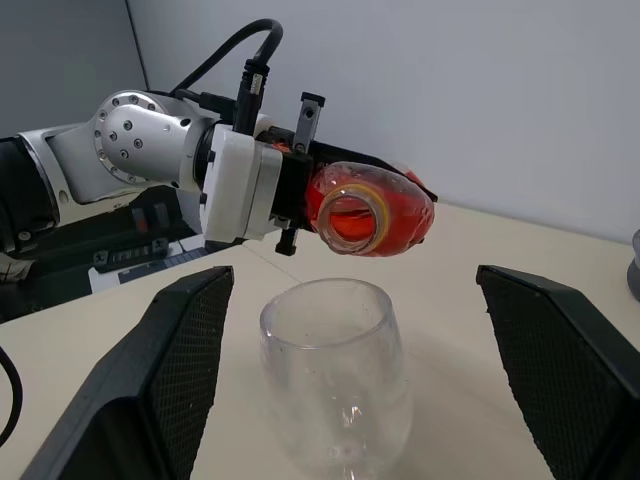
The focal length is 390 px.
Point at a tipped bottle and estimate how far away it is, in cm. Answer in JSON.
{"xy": [376, 205], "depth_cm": 18.1}
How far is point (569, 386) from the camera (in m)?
0.067
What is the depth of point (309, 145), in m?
0.223
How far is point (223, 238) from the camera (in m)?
0.195
